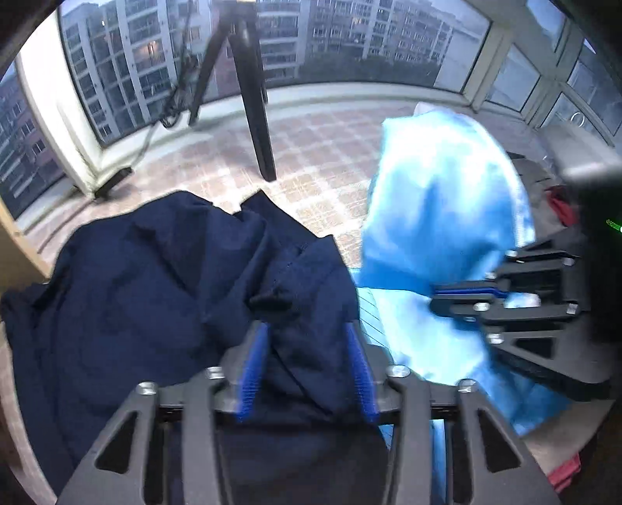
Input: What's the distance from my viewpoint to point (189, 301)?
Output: Depth: 15.4cm.
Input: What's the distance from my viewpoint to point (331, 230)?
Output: Depth: 19.9cm.
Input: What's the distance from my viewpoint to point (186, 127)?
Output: Depth: 25.8cm.
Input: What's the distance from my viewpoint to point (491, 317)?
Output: Depth: 10.3cm.
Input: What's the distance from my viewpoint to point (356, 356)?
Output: Depth: 9.3cm.
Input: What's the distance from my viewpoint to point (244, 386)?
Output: Depth: 7.1cm.
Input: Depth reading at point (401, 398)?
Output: I'd estimate 6.2cm.
